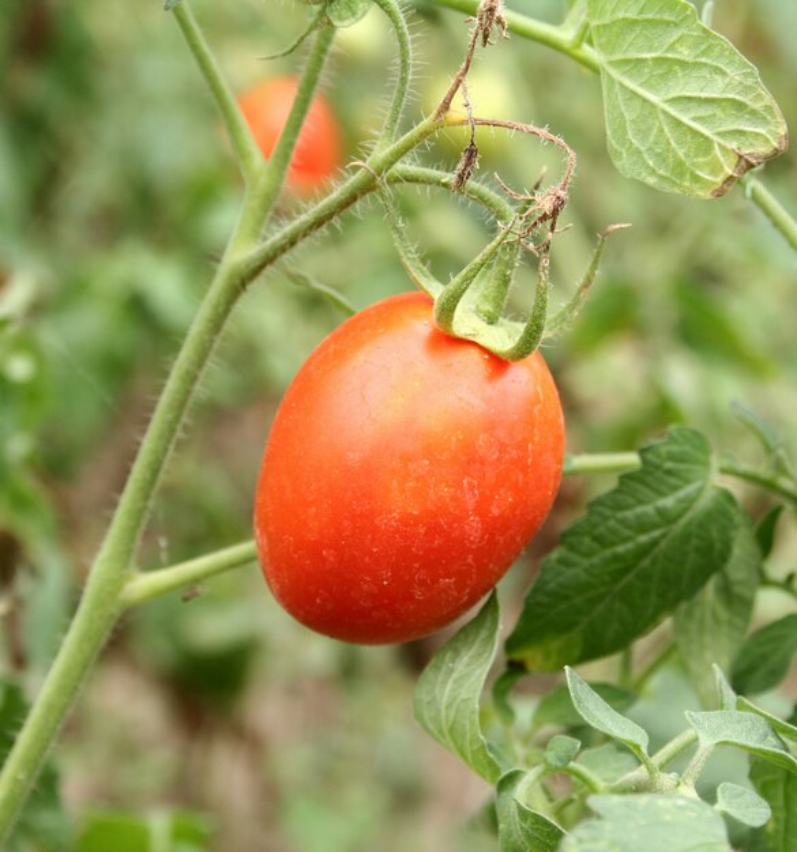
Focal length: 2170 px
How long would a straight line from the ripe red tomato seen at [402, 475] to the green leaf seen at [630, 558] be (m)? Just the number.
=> 0.077
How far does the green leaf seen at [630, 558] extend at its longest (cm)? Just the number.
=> 5.7
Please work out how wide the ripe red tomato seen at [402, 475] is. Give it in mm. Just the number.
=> 50
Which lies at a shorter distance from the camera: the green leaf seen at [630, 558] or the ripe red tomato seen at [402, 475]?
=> ripe red tomato
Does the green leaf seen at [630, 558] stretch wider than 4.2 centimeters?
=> No.
